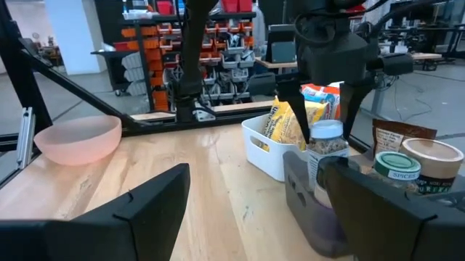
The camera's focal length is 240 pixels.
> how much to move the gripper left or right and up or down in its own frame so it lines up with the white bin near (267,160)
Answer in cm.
Right: 4.9 cm; down: 14.8 cm
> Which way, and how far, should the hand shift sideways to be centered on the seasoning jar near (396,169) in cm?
Right: 16.9 cm
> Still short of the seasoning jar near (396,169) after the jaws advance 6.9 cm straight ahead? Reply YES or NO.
YES
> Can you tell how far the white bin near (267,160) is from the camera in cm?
43.8 cm
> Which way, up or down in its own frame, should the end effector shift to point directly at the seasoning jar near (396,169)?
Down
